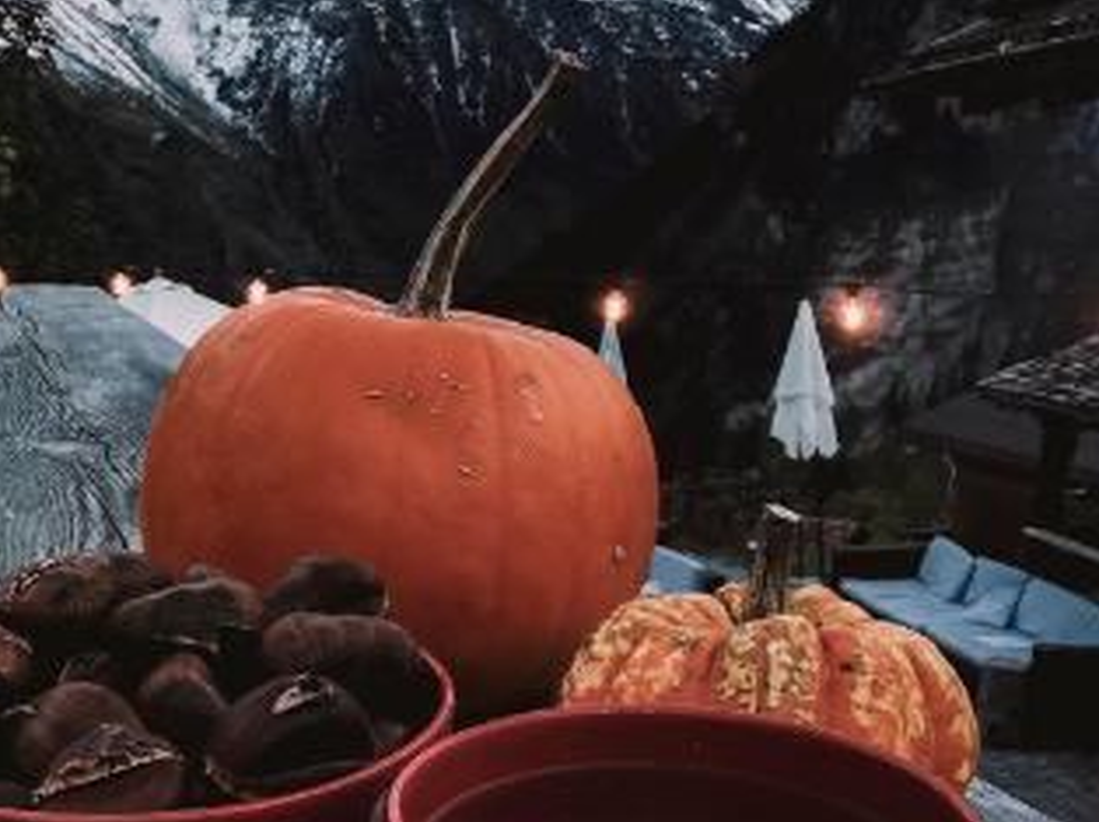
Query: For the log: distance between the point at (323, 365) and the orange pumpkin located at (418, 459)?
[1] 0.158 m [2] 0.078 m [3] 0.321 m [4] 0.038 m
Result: 4
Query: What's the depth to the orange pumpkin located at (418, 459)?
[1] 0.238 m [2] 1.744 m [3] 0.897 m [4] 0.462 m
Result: 4
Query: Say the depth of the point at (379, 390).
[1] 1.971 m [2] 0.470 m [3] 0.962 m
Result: 2
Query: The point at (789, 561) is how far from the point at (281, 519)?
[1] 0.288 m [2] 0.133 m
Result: 2
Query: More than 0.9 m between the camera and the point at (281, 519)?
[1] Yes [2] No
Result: 2
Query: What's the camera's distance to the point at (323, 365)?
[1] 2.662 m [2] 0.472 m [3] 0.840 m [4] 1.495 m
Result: 2
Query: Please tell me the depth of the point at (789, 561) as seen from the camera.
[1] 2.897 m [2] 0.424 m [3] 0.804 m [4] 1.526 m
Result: 2
